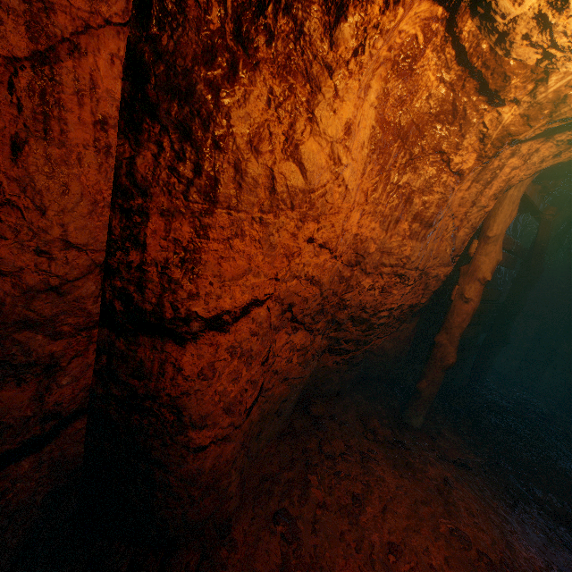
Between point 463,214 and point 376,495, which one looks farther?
point 463,214

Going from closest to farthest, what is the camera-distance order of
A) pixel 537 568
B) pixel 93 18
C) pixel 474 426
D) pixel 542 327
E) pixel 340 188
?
pixel 93 18 < pixel 340 188 < pixel 537 568 < pixel 474 426 < pixel 542 327

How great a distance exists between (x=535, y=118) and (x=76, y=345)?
427 cm

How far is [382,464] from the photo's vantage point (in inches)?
144

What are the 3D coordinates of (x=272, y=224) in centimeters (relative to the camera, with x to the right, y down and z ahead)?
(-11, -50, 235)

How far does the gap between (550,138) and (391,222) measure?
2008 mm

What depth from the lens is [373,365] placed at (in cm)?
554

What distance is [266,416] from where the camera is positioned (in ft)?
11.1

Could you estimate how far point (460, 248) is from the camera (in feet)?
14.0

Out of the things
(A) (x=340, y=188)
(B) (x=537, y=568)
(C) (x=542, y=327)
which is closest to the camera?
(A) (x=340, y=188)

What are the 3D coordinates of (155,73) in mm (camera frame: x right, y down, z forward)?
(-786, -1283, 1729)

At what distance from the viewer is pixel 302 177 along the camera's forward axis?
2.29m

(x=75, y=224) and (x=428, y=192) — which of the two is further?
(x=428, y=192)

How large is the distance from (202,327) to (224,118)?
1.45 metres

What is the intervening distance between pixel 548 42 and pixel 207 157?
2.69m

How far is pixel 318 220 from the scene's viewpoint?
8.86 ft

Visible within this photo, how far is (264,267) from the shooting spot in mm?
2490

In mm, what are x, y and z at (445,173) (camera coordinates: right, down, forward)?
(1807, -1271, 3240)

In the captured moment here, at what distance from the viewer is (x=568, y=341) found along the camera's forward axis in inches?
281

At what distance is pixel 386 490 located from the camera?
3.28 m

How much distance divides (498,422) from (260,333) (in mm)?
5346

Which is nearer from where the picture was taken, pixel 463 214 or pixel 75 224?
pixel 75 224

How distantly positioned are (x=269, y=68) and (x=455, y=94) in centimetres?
192
